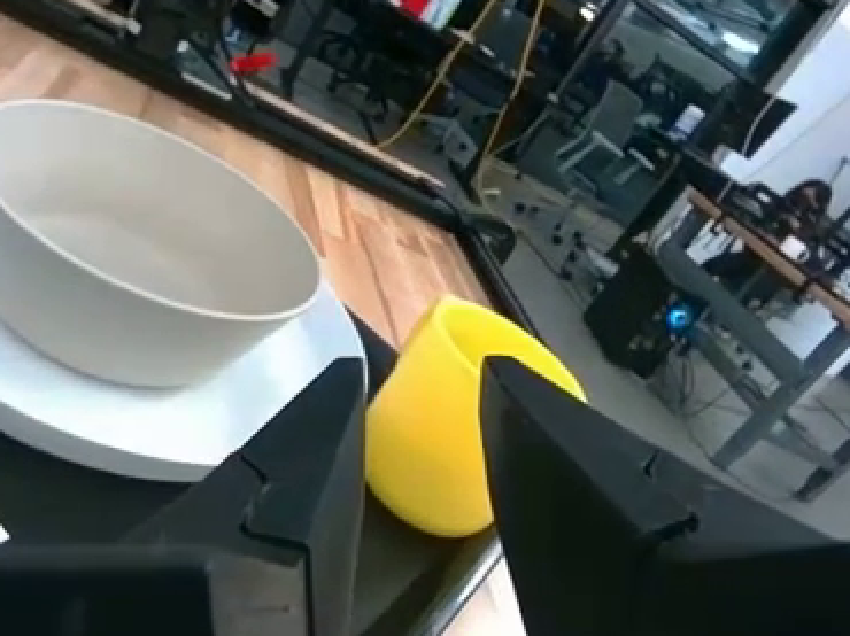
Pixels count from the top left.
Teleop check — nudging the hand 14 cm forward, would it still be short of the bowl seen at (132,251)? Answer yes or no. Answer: Yes.
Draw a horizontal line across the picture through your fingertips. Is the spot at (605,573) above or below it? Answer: Below.
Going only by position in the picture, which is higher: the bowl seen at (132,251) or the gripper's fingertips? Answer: The bowl seen at (132,251).
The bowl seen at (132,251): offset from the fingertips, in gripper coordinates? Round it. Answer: Left 14 cm, then down 8 cm, then forward 29 cm.
